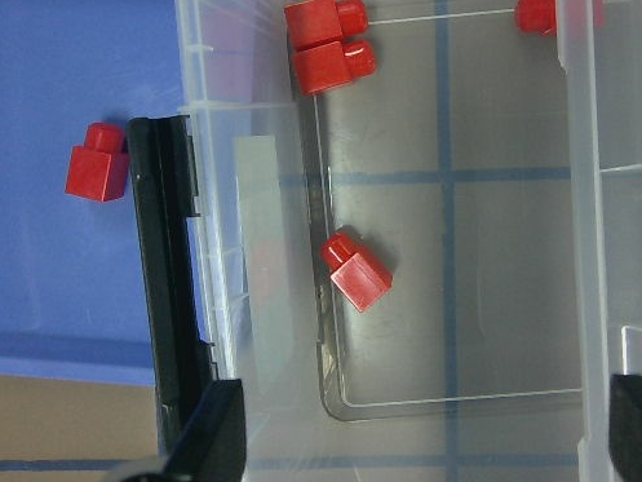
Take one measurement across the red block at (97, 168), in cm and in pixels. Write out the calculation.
True size: about 5.8 cm
Opposite edges: (92, 200), (106, 123)
Apparent size = sqrt((106 - 92)^2 + (200 - 123)^2) = 78 px
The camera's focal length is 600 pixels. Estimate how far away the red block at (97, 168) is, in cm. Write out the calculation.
Depth = focal length * true size / apparent size = 600 * 5.8 / 78 = 44.6 cm
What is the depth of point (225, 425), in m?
0.13
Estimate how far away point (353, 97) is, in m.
0.47
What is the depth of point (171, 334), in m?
0.31
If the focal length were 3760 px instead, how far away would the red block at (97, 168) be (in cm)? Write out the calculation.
Depth = focal length * true size / apparent size = 3760 * 5.8 / 78 = 279.6 cm
